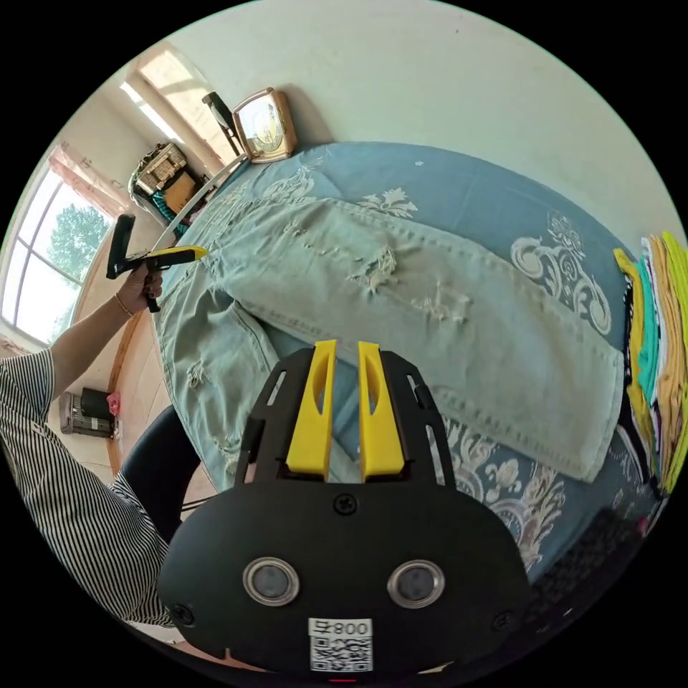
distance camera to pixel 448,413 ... 0.233 meters.
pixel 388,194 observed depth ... 0.363 meters.
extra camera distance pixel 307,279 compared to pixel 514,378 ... 0.140 meters.
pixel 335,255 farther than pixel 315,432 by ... 0.286 meters.
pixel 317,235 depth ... 0.381 meters.
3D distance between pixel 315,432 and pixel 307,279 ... 0.332 meters.
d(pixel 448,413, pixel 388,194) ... 0.450 meters.
